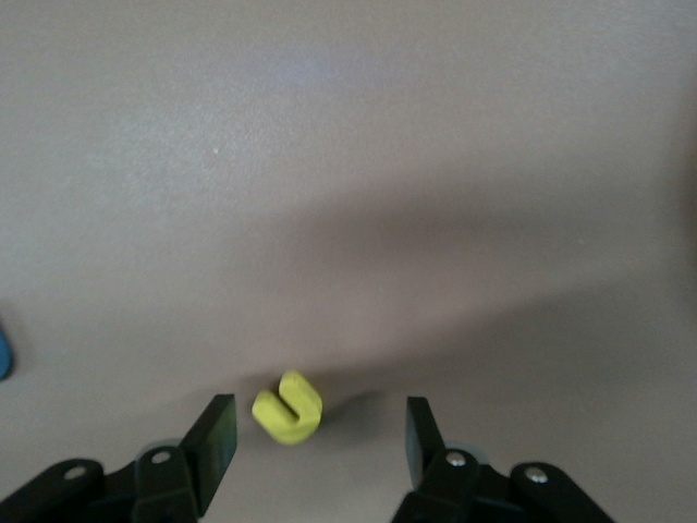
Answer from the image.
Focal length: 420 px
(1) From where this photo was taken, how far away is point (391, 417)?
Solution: 176mm
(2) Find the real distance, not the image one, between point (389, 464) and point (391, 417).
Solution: 22mm
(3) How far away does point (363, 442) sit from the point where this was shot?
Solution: 178mm
